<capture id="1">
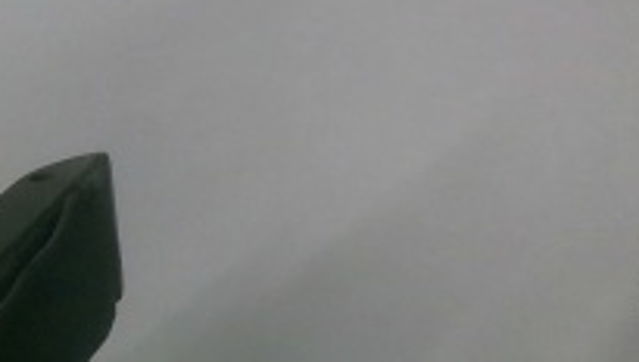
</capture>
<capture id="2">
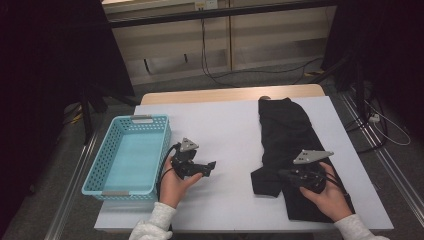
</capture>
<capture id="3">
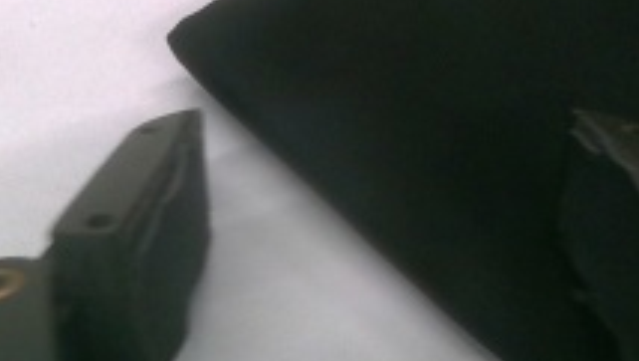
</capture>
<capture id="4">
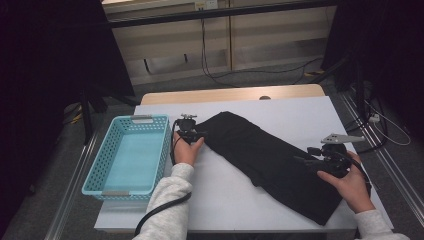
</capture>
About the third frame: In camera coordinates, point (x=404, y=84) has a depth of 101 mm.
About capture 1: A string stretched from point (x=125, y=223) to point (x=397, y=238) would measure 57 mm.
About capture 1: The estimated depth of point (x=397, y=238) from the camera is 146 mm.
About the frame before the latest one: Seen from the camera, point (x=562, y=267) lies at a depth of 92 mm.
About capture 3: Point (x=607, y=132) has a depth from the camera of 86 mm.
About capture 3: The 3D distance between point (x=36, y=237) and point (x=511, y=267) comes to 73 mm.
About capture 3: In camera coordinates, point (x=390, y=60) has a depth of 103 mm.
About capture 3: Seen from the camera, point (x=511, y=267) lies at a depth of 92 mm.
